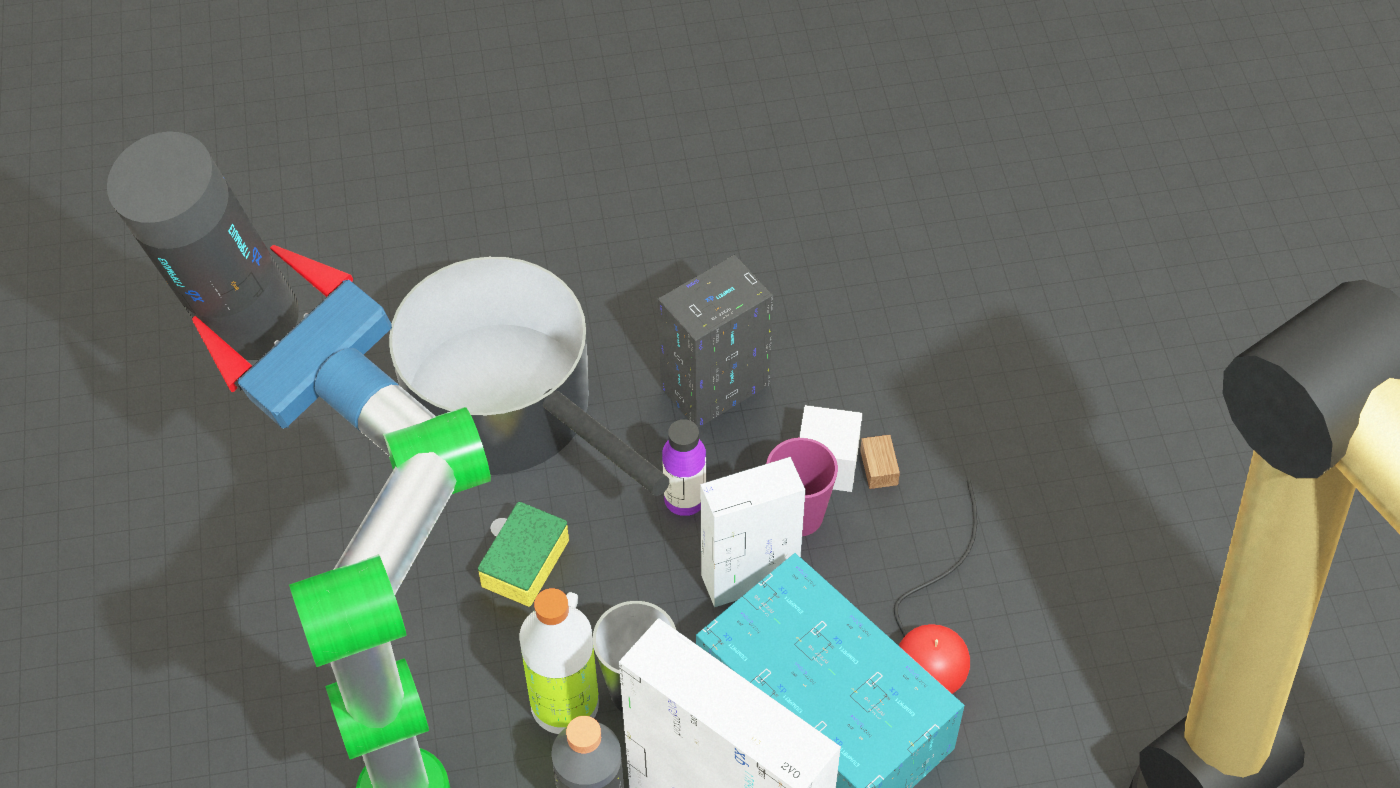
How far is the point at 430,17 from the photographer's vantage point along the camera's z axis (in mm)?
2480

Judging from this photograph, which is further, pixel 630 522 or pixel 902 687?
pixel 630 522

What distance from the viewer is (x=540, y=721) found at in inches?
76.13

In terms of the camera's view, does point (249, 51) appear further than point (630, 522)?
Yes

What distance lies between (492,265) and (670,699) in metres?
0.636

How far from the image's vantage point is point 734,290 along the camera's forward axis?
6.692 feet

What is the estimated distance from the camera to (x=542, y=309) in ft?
7.113

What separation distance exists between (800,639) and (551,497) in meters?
0.340

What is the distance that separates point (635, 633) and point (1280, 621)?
0.636 m

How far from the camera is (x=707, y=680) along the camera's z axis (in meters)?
1.667

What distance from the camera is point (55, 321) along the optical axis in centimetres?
222.0

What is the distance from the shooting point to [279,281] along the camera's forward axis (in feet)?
5.895

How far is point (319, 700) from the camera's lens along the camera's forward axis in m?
1.960

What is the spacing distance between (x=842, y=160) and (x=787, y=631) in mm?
674

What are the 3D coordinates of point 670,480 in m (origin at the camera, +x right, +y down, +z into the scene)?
(-0.029, 0.086, 2.029)

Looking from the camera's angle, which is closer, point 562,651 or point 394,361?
point 562,651

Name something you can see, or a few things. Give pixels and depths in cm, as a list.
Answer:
- pot (506, 362): 218.1 cm
- sponge (523, 553): 200.8 cm

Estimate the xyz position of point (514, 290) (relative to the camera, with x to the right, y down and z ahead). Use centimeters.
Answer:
(-19.7, -11.0, 215.9)
